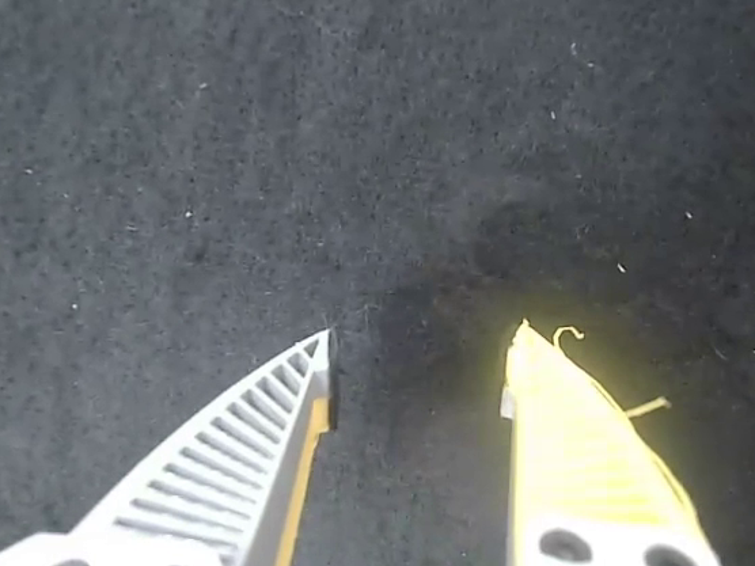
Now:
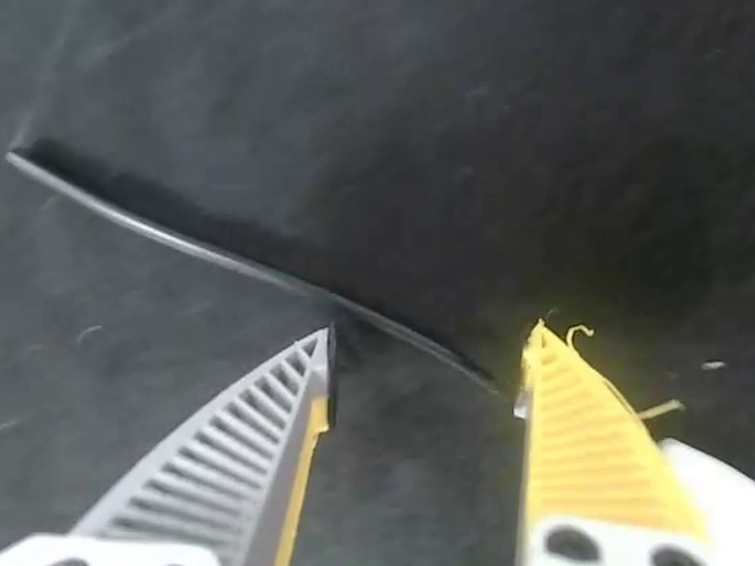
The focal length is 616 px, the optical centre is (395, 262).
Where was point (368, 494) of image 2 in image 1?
[398, 441]
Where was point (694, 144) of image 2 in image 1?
[748, 113]
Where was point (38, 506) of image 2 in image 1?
[69, 396]
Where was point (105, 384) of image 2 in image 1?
[177, 266]
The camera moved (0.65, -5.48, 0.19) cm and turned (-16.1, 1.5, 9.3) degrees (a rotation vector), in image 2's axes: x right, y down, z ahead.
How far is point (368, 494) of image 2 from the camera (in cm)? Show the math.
Same point in image 1: (398, 441)
Lens distortion: small
Without the rotation = (398, 441) rotated by (16.1, -1.5, -9.3) degrees = (396, 262)
Shift in y = 262 - 494 = -232 px
Pixels from centre = 262 - 262 = 0 px
Depth = (focal length · move down - pixels from centre · move ahead) / shift = (616 · (-5.48) - 0 · 0.19) / (-232) = (-3375.68 - 0) / (-232) = -3375.68 / (-232) = 14.6 cm
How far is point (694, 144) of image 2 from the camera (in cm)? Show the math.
Same point in image 1: (748, 113)
Lens distortion: small
Without the rotation = (748, 113) rotated by (16.1, -1.5, -9.3) degrees = (725, -149)
Shift in y = -149 - 144 = -293 px
Pixels from centre = -149 - 262 = -411 px
Depth = (focal length · move down - pixels from centre · move ahead) / shift = (616 · (-5.48) - (-411) · 0.19) / (-293) = (-3375.68 - (-78.09)) / (-293) = -3297.59 / (-293) = 11.3 cm
